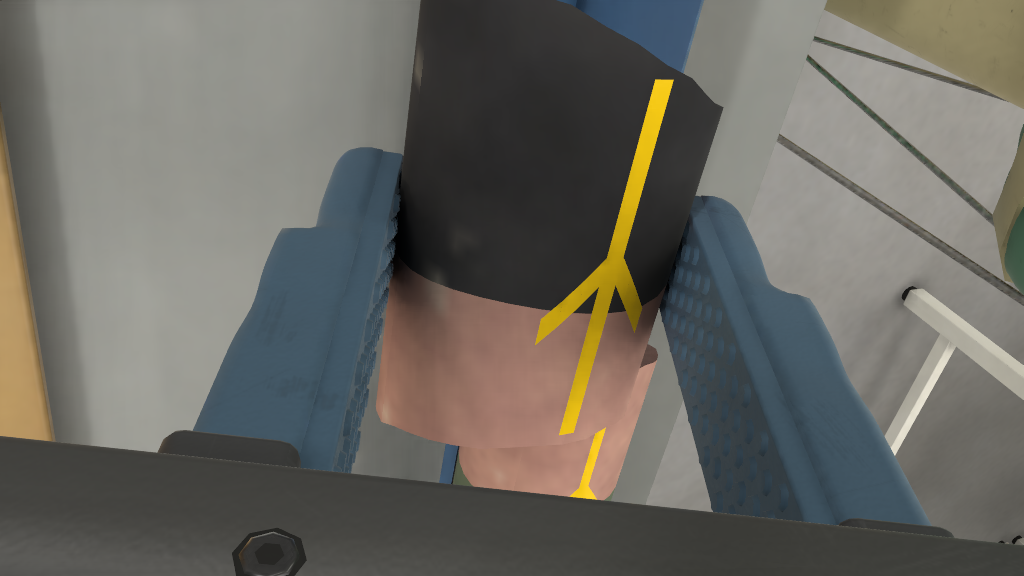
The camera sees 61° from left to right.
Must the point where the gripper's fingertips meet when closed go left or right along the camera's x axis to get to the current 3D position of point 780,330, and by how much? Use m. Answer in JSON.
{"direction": "right", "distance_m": 0.032}

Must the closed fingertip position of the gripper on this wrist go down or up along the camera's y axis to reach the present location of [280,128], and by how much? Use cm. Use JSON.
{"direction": "up", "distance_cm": 3.2}

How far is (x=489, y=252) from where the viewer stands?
125mm

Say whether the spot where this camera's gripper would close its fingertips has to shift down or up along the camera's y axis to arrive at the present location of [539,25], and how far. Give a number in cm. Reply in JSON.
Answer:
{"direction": "up", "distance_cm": 2.1}

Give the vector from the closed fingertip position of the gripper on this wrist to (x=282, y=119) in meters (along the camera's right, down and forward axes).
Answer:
(-0.066, -0.034, 0.081)

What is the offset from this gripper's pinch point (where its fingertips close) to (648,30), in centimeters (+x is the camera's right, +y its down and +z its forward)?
(2.9, -5.1, 5.8)

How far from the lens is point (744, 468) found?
4.08 inches

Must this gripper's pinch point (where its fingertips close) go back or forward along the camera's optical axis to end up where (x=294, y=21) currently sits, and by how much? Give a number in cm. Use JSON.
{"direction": "forward", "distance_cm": 6.7}

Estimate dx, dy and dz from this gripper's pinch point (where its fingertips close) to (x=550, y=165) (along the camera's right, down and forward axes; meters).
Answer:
(0.001, -0.005, -0.037)

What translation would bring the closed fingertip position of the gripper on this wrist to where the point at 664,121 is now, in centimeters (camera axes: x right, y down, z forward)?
(1.6, -1.1, -3.7)

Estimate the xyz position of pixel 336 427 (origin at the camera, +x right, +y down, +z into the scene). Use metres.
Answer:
(-0.018, 0.014, 0.088)

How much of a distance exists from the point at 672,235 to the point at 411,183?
4.1cm

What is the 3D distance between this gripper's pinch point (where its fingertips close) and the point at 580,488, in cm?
10.3

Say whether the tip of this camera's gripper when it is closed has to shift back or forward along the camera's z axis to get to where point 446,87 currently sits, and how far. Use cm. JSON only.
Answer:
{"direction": "back", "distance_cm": 3.4}

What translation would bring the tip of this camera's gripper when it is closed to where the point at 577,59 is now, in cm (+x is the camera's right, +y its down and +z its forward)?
(0.4, -1.7, -4.5)

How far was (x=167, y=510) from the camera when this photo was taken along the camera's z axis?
60mm

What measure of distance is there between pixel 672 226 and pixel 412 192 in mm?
40

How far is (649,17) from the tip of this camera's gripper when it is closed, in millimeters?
83

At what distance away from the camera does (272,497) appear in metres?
0.06

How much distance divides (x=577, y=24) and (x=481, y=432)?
2.69 inches
